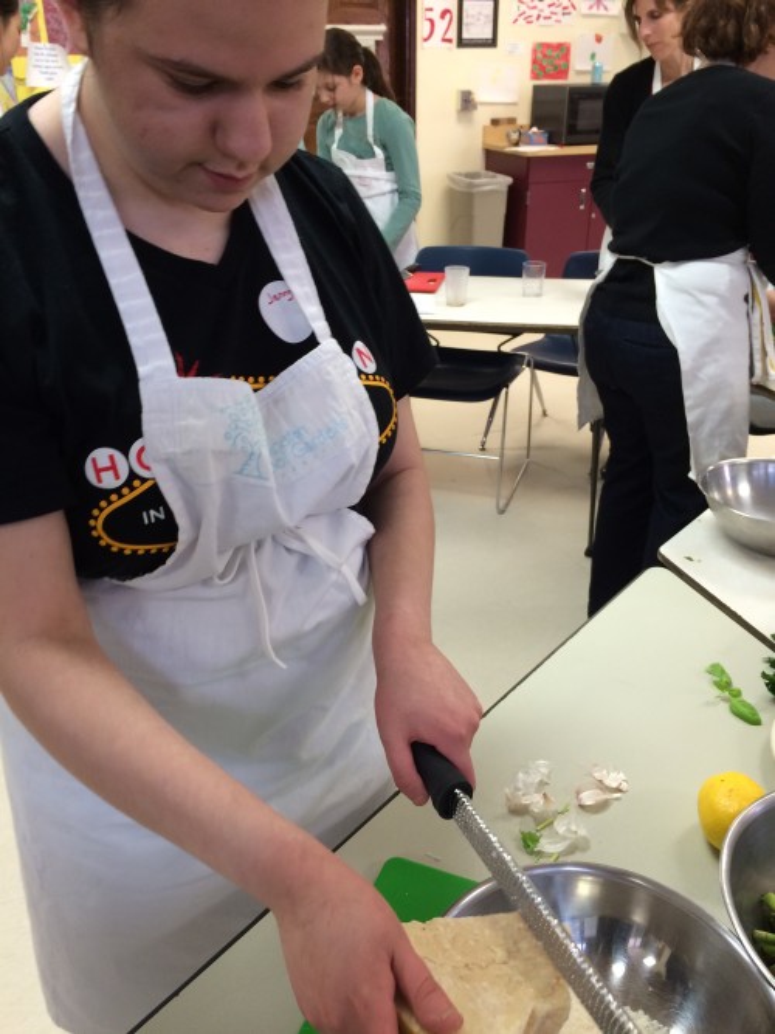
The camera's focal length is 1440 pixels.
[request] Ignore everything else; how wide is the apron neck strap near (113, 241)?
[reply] About 0.03 m across.
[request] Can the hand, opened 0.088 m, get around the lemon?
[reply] yep
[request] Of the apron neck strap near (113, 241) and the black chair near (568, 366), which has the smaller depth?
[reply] The apron neck strap, it seems.
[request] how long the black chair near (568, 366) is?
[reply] 0.77 m end to end.
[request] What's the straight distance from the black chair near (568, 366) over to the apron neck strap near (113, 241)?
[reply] ~2.29 m
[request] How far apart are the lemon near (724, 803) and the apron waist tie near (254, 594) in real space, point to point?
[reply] I get 0.54 m.
